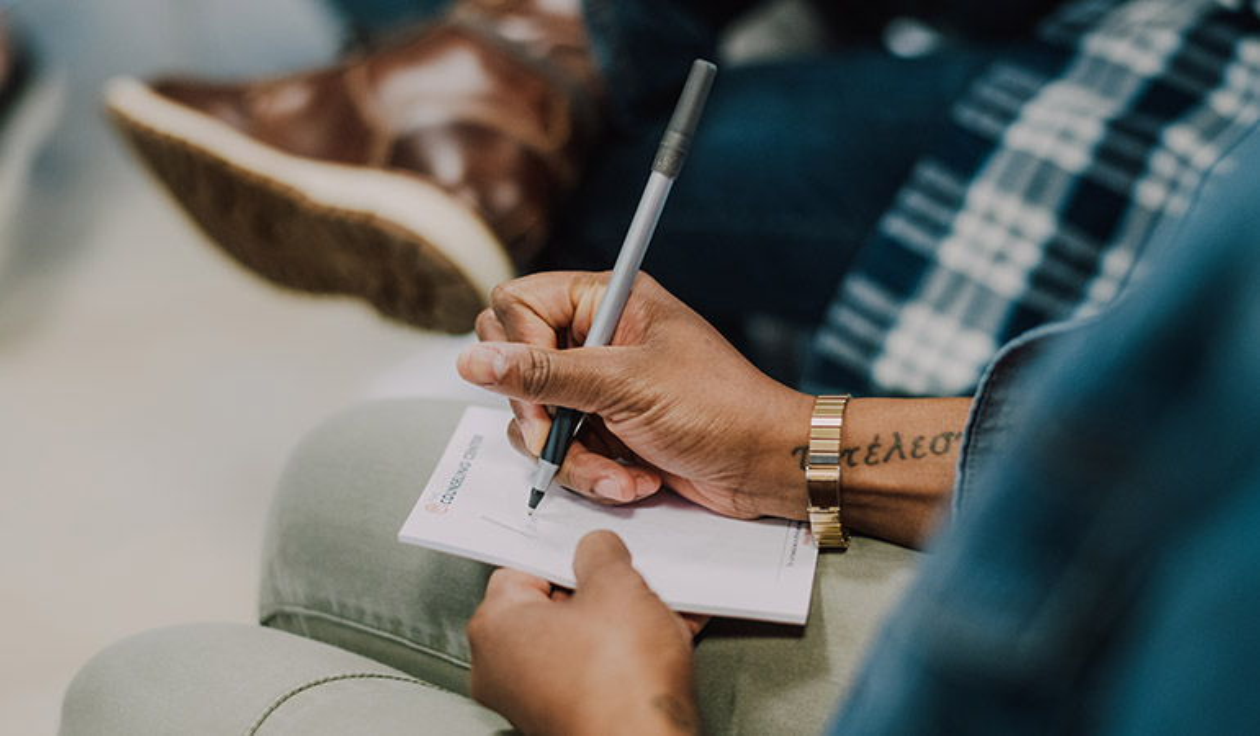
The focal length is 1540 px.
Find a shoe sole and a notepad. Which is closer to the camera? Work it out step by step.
Shoe sole: pixel (318, 216), depth ≈ 76.1 cm
Notepad: pixel (647, 529), depth ≈ 53.5 cm
Compare the depths: 53.5 < 76.1
Closer to the camera: notepad
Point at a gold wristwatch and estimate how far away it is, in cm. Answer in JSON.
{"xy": [825, 473], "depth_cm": 54.3}
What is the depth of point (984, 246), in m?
0.723
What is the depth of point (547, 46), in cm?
81.2
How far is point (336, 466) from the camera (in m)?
0.593
